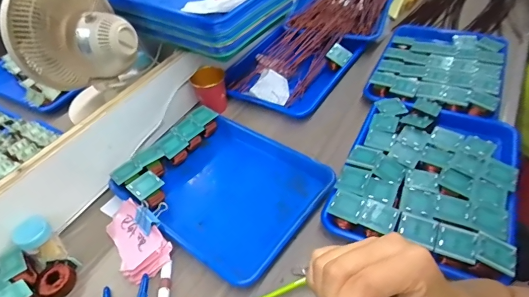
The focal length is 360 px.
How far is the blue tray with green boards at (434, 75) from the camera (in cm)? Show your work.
Endpoints: (376, 63), (502, 81)
Physical span: about 27.2 cm
Span in the image = sqrt((502 - 376)^2 + (81 - 63)^2) = 127 px
Distance = focal length * physical span / span in the image = 360 * 27.2 / 127 = 77.1 cm
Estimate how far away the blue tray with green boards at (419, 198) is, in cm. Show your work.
Endpoints: (325, 206), (515, 271)
Physical span: about 31.8 cm
Span in the image = sqrt((515 - 325)^2 + (271 - 206)^2) = 201 px
Distance = focal length * physical span / span in the image = 360 * 31.8 / 201 = 57.0 cm
